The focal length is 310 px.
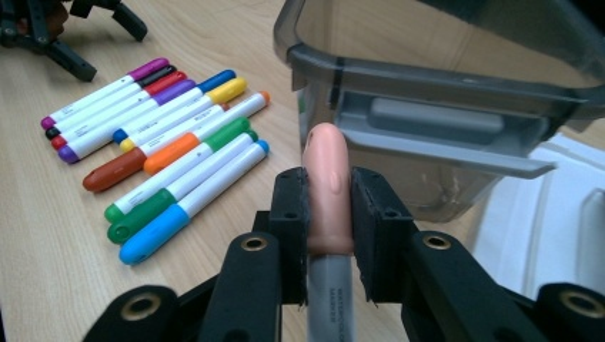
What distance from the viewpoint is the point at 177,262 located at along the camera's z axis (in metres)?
0.204

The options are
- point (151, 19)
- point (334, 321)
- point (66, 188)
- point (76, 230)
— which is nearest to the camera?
point (334, 321)

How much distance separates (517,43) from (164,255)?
0.295m

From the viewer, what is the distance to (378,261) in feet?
0.241

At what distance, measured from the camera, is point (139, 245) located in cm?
19.5

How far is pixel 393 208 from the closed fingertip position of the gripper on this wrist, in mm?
40

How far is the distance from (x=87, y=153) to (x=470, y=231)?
310mm

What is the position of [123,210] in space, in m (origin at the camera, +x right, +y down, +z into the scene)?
(-0.123, 0.027, 0.213)

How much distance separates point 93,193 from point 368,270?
9.35 inches

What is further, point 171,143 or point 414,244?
point 171,143

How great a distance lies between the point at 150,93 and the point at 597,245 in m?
0.391

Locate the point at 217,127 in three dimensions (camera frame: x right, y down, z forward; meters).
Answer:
(-0.074, -0.038, 0.273)

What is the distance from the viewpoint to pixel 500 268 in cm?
21.1

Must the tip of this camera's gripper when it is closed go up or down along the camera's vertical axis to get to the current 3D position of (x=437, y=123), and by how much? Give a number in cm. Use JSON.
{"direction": "up", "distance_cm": 2.9}

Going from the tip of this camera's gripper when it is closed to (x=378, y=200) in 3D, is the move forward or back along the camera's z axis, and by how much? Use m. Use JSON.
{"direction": "back", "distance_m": 0.034}

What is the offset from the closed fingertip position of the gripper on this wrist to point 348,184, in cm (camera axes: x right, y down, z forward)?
(0.6, -0.2, -1.6)

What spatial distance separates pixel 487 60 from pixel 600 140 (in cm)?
14.8

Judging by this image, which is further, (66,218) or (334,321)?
(66,218)

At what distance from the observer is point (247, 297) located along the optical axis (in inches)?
2.10

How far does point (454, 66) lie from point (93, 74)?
1.238ft

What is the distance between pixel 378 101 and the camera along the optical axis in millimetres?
140

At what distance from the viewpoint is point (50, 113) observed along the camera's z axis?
11.49 inches

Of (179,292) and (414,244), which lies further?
(179,292)

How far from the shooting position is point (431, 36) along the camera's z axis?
327mm

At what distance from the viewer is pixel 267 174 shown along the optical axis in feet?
0.841

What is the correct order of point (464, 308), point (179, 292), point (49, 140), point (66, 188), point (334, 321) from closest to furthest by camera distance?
point (464, 308)
point (334, 321)
point (179, 292)
point (66, 188)
point (49, 140)

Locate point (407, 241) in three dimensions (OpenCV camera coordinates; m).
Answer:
(0.024, 0.016, 0.072)
